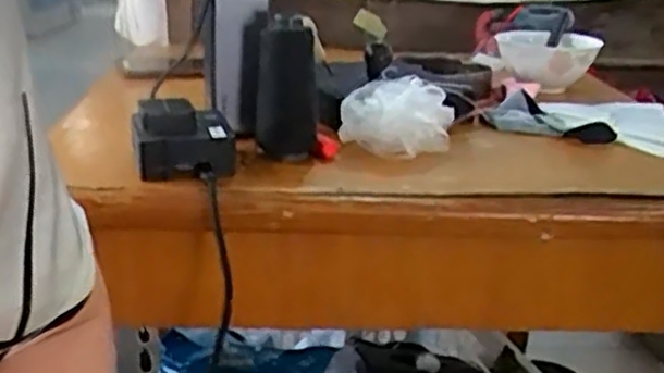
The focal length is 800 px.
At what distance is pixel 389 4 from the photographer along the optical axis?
1.144 meters

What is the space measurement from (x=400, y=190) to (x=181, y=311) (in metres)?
0.186

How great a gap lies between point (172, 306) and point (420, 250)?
0.191 metres

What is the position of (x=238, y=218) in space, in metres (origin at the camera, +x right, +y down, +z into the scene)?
(-0.066, 0.022, 0.569)

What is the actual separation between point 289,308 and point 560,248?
0.689 feet

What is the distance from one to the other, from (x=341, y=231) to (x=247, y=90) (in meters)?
0.159

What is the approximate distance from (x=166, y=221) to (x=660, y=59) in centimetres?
95.8

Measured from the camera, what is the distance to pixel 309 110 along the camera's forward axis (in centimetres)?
63.3

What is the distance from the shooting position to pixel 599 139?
0.745m

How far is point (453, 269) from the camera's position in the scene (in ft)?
2.030

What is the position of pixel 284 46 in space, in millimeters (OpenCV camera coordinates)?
(-36, -107, 615)

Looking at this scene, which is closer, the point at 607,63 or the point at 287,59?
the point at 287,59

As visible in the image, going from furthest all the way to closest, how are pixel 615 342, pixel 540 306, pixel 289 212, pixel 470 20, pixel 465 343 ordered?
pixel 615 342 > pixel 470 20 > pixel 465 343 > pixel 540 306 > pixel 289 212

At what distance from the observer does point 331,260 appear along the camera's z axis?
0.607 metres

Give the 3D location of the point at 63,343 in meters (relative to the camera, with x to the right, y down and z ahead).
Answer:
(-0.120, 0.070, 0.358)

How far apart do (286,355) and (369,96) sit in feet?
1.088

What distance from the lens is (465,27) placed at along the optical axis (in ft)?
4.259

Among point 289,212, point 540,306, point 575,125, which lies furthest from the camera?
point 575,125

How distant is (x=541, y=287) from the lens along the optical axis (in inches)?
24.35

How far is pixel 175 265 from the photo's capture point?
0.596 metres

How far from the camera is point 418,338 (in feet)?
3.804

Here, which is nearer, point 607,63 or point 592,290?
point 592,290

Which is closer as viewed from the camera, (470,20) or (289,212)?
(289,212)
